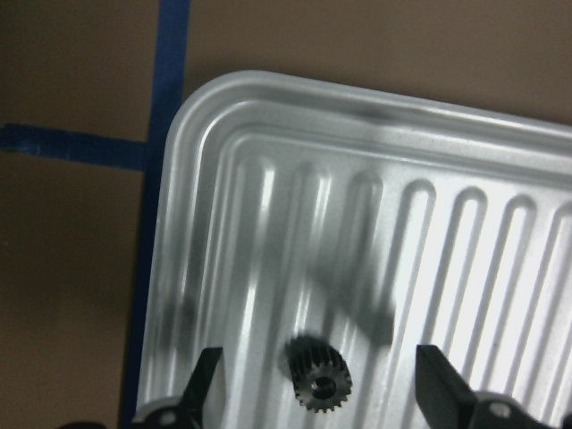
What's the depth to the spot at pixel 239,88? 13.7 cm.
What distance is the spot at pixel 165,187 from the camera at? 14.4 cm.
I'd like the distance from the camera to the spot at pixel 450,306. 16.6 cm.
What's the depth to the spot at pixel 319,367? 15.3 cm.
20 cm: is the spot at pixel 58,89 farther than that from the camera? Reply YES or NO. NO.
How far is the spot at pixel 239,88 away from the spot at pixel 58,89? 6.2 cm.
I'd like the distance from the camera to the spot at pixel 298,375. 15.6 cm.
